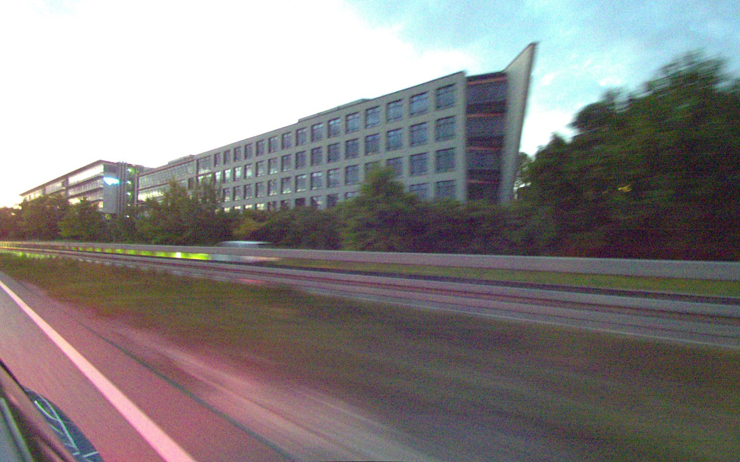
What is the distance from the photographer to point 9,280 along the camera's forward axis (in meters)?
14.5

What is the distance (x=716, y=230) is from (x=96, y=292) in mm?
26728

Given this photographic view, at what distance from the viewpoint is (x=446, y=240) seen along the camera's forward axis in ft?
101

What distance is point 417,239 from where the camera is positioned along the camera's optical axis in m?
31.0

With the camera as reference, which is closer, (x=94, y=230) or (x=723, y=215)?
(x=723, y=215)

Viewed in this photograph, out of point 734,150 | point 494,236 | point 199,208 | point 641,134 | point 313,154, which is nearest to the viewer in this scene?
point 734,150

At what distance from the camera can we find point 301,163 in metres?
63.8

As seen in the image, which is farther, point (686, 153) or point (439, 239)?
point (439, 239)

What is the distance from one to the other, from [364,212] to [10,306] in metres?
23.6

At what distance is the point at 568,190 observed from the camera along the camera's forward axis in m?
26.6

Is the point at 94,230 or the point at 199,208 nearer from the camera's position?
the point at 199,208

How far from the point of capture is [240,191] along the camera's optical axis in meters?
66.7

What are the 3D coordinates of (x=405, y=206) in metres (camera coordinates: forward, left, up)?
(30.18, -3.24, 1.78)

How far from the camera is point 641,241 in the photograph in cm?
2951

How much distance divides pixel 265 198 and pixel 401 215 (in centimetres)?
3656

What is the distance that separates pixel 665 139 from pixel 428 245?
1644cm

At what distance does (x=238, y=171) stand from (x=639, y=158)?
62.5 m

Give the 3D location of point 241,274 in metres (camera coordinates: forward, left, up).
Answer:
(9.29, 2.96, -1.06)

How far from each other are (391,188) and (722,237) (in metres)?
21.0

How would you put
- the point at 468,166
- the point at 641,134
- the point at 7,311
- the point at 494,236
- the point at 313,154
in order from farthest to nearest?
the point at 313,154 → the point at 468,166 → the point at 494,236 → the point at 641,134 → the point at 7,311

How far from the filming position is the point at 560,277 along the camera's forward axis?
515 cm

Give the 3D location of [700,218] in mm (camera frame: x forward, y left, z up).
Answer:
(18757, -16413, 521)

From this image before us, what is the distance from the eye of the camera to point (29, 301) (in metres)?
9.42
